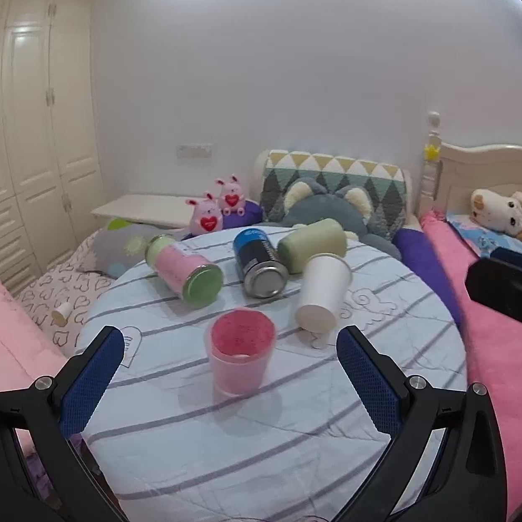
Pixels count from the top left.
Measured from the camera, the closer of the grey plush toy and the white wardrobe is the grey plush toy.
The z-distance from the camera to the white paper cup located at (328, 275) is 31.2 centimetres.
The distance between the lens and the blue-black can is 35.1 centimetres.
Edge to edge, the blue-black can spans 5.9 centimetres.
